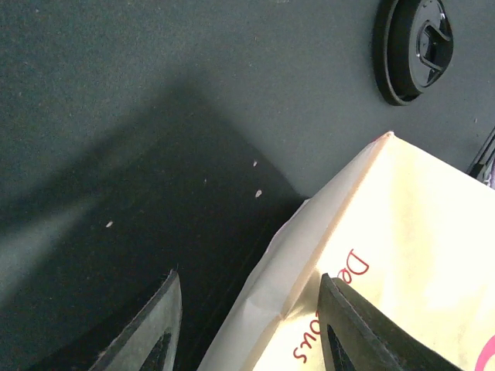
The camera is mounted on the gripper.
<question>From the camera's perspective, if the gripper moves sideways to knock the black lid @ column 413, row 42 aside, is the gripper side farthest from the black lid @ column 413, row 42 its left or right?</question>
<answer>Left</answer>
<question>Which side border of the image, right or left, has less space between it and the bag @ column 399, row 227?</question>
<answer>Right</answer>
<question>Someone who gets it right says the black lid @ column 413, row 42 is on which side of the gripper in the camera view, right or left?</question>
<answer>Right</answer>
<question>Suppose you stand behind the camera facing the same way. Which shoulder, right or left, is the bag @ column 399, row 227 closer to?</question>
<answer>Right</answer>
